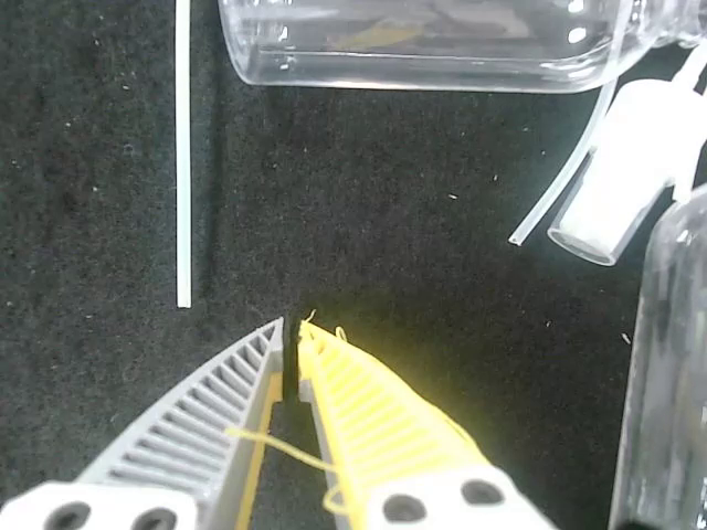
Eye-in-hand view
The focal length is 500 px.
At what distance from the camera does pixel <340, 194> appear?
Answer: 0.142 m.
Find the distance between pixel <614, 82> and the camera.
Answer: 0.136 m.
What's the distance from my viewpoint to pixel <398, 286>?
Answer: 0.140 m.
Can you tell if pixel <138, 114> is more than 0.06 m away from the camera? (yes/no)
Answer: Yes.
What's the camera's distance to pixel <375, 149>?
Answer: 0.142 m.
camera to pixel <220, 55> distance pls
Answer: 0.145 m.
Guess how far pixel <187, 252> is from the lens.
Answer: 0.144 m.
